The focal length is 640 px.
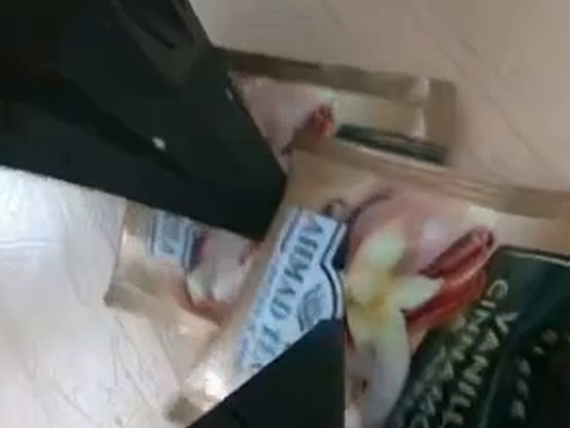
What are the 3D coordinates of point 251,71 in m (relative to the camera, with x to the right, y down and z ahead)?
(-0.007, -0.031, 0.145)

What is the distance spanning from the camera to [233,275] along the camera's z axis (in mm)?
143

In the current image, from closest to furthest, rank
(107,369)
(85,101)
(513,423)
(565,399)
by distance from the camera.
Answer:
(565,399), (513,423), (85,101), (107,369)

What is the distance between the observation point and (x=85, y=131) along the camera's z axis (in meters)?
0.120

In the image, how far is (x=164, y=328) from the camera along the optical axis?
0.511 ft

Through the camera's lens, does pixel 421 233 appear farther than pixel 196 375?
No

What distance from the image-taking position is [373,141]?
122 mm

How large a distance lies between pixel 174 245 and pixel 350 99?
0.056 meters

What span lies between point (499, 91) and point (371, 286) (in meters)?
0.041

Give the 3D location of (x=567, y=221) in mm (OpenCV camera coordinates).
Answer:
(45, 1, 97)

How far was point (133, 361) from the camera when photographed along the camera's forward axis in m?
0.162

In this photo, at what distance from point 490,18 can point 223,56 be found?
2.47 inches

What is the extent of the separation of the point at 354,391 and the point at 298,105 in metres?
0.059

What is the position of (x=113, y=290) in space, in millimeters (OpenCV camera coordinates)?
(-42, 20, 168)

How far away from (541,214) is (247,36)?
0.079 meters

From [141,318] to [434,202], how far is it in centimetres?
8.4

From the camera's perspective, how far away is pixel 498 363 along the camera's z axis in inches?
3.88

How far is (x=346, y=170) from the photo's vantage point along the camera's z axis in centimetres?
12.2

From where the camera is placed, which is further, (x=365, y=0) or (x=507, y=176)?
(x=365, y=0)

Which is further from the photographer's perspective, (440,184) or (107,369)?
(107,369)

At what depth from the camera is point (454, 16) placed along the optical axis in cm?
11.7

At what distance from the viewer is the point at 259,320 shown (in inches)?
4.94

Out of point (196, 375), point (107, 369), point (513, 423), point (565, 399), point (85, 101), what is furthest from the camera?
point (107, 369)
